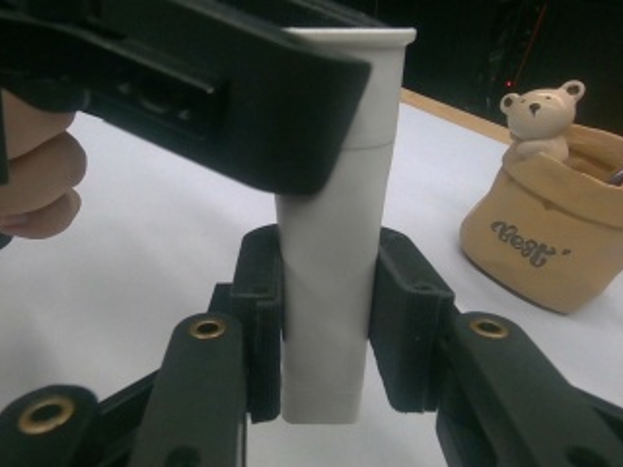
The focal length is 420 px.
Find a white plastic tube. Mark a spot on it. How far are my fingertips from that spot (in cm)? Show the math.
Where the fingertips would meet: pixel (310, 257), depth ~ 11.2 cm
White plastic tube: pixel (329, 220), depth ~ 7.5 cm
Ahead = object depth - fingertip depth = 7.5 - 11.2 = -3.7 cm
Right of the fingertips ~ 0.1 cm
Down from the fingertips ~ -0.9 cm
Total distance = sqrt(ahead**2 + right**2 + down**2) = sqrt((-3.7)**2 + 0.1**2 + (-0.9)**2) = 3.8 cm
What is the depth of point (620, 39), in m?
1.426
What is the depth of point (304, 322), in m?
0.089
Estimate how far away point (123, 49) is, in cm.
6.1
